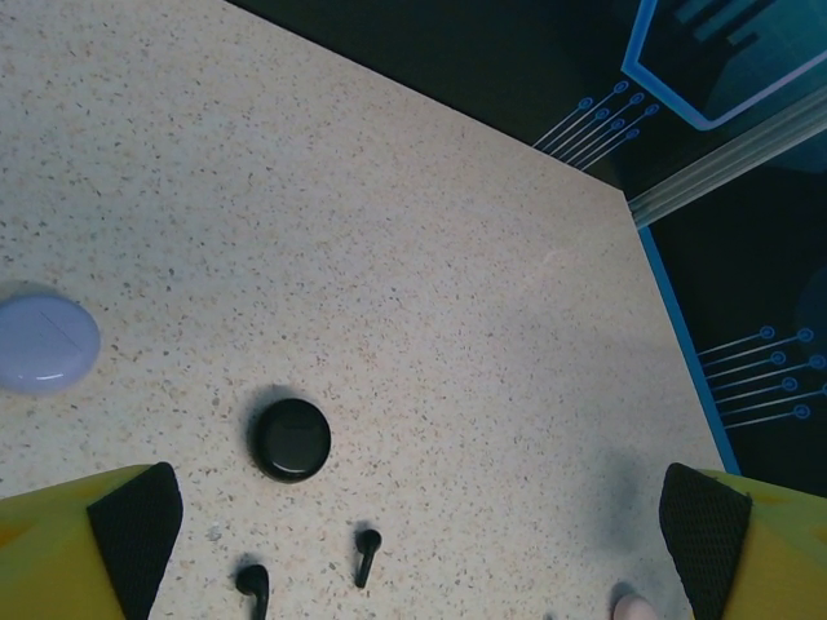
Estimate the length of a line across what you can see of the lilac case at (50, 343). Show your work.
Actual size: about 4.9 cm
Edge pixels: (50, 292), (50, 392)
Size in pixels = 392 - 292 = 100 px
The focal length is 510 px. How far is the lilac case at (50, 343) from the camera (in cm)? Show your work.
Distance = focal length * actual size / size in pixels = 510 * 4.9 / 100 = 25.0 cm
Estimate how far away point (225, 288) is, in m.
0.323
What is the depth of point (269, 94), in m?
0.414
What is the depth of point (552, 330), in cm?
53.2
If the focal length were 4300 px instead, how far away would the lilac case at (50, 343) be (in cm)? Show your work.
Distance = focal length * actual size / size in pixels = 4300 * 4.9 / 100 = 210.7 cm
